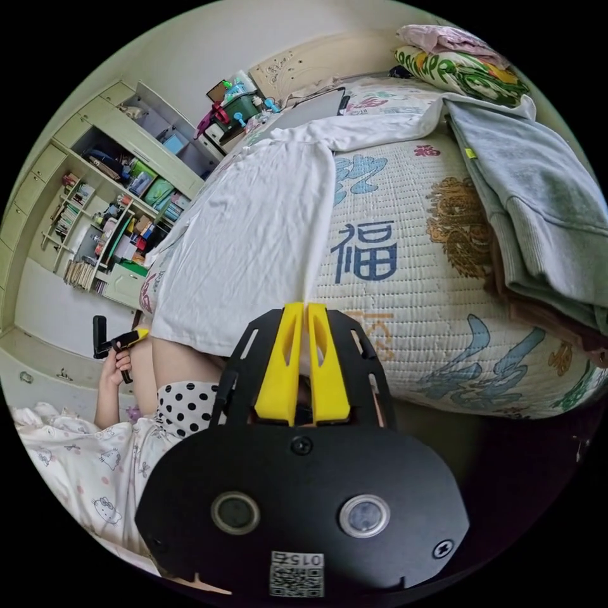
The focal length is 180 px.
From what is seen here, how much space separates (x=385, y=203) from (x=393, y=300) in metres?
0.179

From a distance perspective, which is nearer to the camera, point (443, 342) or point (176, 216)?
point (443, 342)

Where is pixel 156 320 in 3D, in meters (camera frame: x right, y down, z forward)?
(-0.502, 0.029, 0.488)

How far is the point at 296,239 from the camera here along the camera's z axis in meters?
0.295

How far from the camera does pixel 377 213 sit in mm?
259

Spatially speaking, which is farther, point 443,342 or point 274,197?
point 274,197

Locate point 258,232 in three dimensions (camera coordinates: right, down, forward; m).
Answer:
(-0.097, -0.169, 0.354)

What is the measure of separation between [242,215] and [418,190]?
40.8cm

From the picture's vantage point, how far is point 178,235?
2.473ft

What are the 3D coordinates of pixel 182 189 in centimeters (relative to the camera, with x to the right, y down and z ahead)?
(-215.5, -217.4, 231.5)

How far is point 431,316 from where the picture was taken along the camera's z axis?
18.3cm

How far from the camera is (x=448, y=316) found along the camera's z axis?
17.3cm

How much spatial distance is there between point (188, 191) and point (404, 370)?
3.857 meters

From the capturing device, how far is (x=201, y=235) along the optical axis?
51.7 centimetres

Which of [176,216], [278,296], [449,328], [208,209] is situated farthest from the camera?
[176,216]

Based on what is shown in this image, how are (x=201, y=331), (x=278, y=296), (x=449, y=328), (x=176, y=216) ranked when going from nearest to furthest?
(x=449, y=328)
(x=278, y=296)
(x=201, y=331)
(x=176, y=216)

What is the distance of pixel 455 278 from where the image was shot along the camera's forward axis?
0.175 m

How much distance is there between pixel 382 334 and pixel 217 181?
1.018m

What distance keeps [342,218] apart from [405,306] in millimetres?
189

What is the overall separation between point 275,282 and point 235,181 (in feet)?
1.877

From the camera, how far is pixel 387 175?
27.4cm

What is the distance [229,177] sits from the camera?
62.3cm

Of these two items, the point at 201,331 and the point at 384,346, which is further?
the point at 201,331
